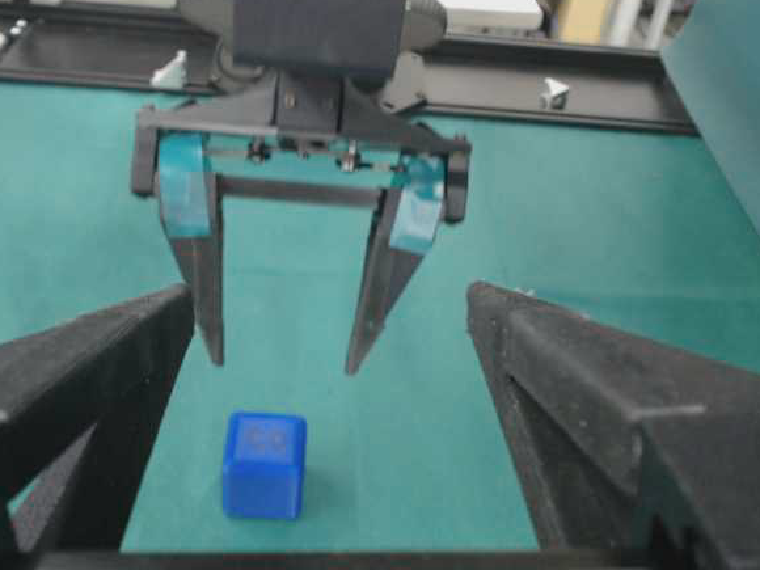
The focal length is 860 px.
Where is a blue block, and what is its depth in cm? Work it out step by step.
Position in the image: (265, 444)
Opposite edges: (261, 516), (266, 414)
Size in pixels = sqrt((266 - 261)^2 + (516 - 414)^2) = 102 px
Physical size: about 5.0 cm
Distance = focal length * physical size / size in pixels = 860 * 5.0 / 102 = 42.2 cm
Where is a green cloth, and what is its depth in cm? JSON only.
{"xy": [624, 228], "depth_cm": 65.5}
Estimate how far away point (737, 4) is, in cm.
73.3
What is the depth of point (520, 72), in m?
0.822
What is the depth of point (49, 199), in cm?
60.3
